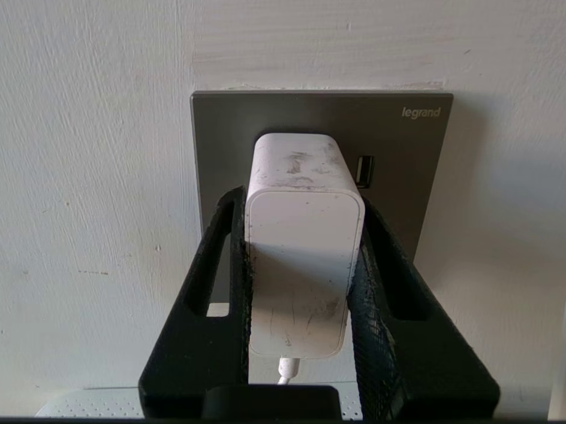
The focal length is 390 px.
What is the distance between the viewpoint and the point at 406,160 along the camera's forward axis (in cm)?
14.5

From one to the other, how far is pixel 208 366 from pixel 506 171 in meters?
0.151

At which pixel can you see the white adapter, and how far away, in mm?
[303,248], 102 mm

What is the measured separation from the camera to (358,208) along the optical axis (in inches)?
3.83

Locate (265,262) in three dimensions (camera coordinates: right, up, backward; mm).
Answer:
(-5, -13, -103)

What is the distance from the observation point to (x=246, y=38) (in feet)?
0.447

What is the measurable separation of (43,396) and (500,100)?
267mm

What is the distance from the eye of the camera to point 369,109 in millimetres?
135

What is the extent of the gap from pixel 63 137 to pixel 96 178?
2.0cm

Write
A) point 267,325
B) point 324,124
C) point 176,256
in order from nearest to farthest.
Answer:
point 267,325 < point 324,124 < point 176,256

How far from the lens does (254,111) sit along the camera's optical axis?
133mm

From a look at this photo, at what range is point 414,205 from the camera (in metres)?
0.154

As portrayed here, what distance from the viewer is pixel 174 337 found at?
0.074 metres

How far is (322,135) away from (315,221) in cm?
4.6

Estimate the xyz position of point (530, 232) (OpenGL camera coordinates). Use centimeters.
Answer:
(11.1, -0.9, -18.2)

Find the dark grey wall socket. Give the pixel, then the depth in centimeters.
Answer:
[417, 141], 14.2 centimeters

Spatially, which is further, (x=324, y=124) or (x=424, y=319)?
(x=324, y=124)

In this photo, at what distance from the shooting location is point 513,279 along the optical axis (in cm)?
19.5

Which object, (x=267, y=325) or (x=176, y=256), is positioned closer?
(x=267, y=325)
